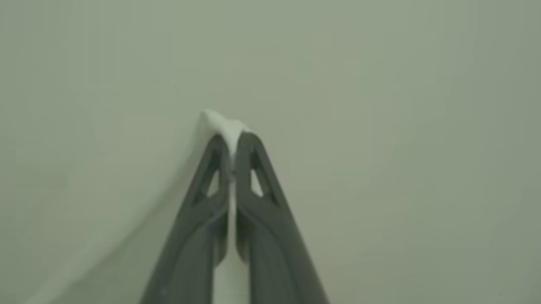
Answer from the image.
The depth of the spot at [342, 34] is 37.6 cm.
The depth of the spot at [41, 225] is 30.9 cm.
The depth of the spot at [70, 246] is 32.5 cm.
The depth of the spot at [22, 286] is 31.8 cm.
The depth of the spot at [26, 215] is 30.1 cm.
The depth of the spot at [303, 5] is 34.9 cm.
